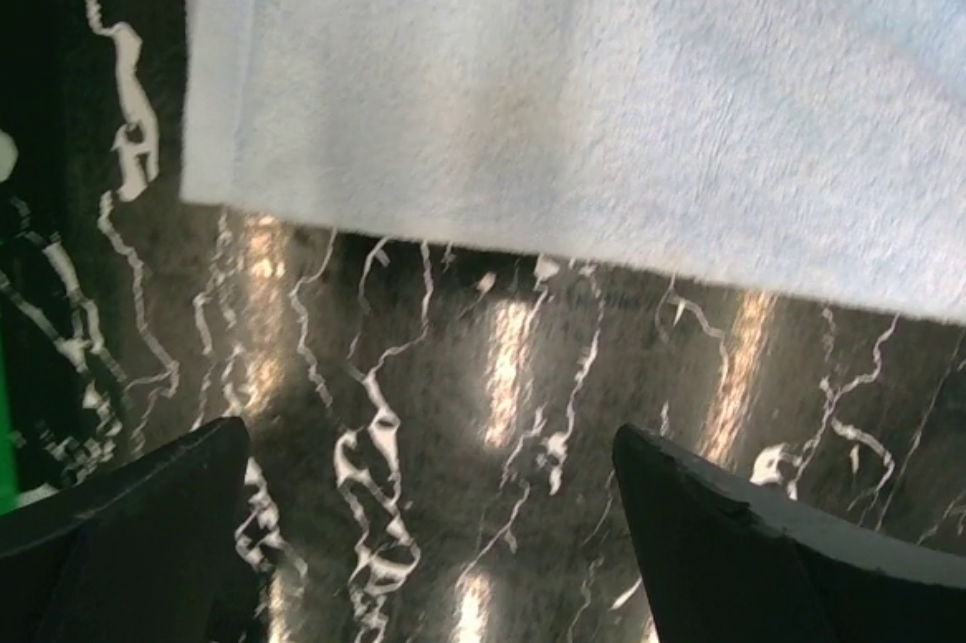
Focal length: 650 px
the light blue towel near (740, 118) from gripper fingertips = 14.5 cm
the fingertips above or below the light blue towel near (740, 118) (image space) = below
